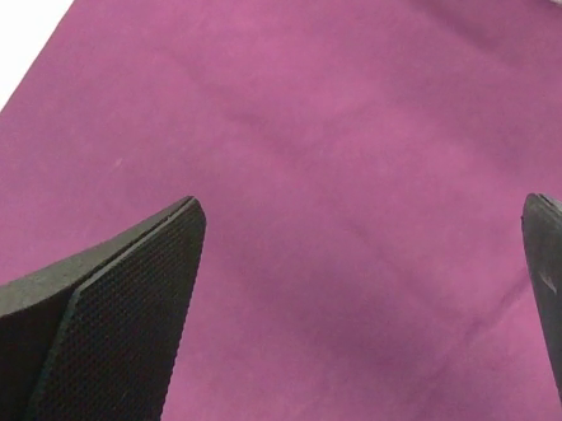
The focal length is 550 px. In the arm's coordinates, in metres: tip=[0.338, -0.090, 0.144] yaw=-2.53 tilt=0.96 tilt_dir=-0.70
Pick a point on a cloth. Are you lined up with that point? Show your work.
Cloth: at (299, 68)
Spot straight below the gripper: (452, 189)
Offset right in the picture ~ -0.080 m
Offset up in the picture ~ 0.062 m
Picture right, in the arm's axes = (cos(yaw), sin(yaw)) = (cos(-2.53), sin(-2.53)) = (-0.819, -0.574)
Picture up, in the arm's axes = (-sin(yaw), cos(yaw)) = (0.574, -0.819)
Move = offset right * picture right + offset up * picture up = -0.080 * (-0.819, -0.574) + 0.062 * (0.574, -0.819) = (0.101, -0.005) m
Goal = tip + move = (0.338, -0.090) + (0.101, -0.005) = (0.439, -0.095) m
Length of the move = sqrt(0.101**2 + (-0.005)**2) = 0.101 m
Lined up (within 0.02 m)? 0.101 >= 0.02, so no
